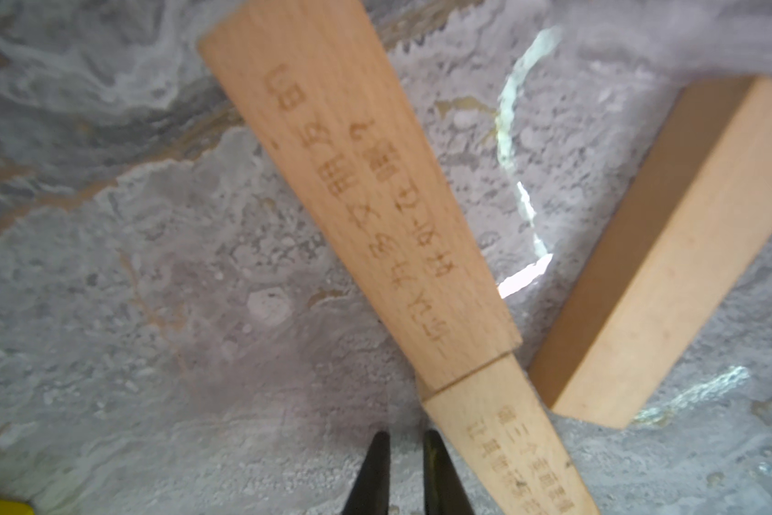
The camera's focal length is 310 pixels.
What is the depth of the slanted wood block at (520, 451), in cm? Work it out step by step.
Physical size ≈ 2.4 cm
Edge pixels: (477, 475), (555, 433)
Size in pixels = √((555 − 477)² + (475 − 433)²) = 89 px
Depth = focal length × physical size / size in pixels = 310 × 2.4 / 89 = 8.4 cm
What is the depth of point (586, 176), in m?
0.07
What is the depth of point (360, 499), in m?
0.07
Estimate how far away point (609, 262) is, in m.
0.07
